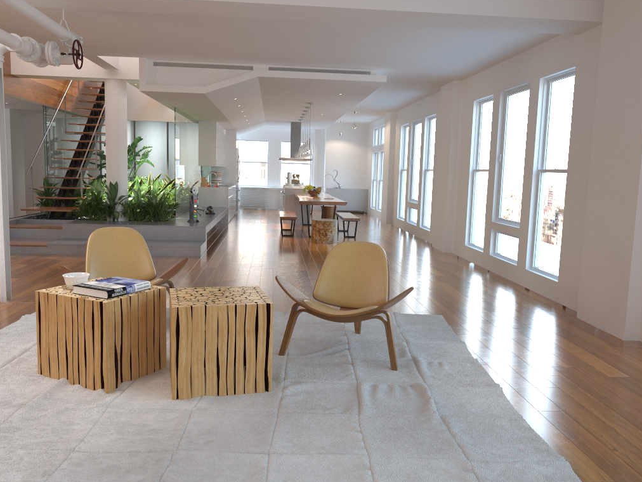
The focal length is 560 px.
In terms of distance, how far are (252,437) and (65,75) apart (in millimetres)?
7789

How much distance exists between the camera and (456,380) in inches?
137

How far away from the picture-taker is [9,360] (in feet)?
11.6

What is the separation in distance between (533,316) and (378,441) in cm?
299

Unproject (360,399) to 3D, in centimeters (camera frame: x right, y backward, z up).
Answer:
(22, -308, -87)

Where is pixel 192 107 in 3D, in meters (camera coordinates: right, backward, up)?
(-2.18, -9.56, 2.28)

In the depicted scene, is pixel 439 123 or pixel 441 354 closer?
pixel 441 354

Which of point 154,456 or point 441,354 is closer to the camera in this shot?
point 154,456

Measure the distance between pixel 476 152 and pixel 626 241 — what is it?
410 centimetres

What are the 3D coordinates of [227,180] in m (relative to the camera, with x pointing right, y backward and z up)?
(-2.52, -15.16, 1.62)

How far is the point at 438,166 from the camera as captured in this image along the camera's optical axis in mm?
9520

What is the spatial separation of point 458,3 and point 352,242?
232cm

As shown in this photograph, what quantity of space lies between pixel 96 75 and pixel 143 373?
6.71 meters

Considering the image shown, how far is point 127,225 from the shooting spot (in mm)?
8391

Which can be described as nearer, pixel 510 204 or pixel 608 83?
pixel 608 83

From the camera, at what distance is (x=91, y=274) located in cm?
443

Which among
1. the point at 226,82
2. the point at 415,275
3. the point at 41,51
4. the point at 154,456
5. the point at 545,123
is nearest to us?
the point at 154,456

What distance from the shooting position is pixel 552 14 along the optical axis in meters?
4.90

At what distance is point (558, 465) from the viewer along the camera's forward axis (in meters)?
2.46

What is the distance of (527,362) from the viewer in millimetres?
3842

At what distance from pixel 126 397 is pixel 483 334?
2.77 meters

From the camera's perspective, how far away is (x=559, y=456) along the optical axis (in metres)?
2.53

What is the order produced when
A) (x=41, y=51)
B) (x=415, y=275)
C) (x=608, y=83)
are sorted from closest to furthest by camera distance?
1. (x=608, y=83)
2. (x=41, y=51)
3. (x=415, y=275)
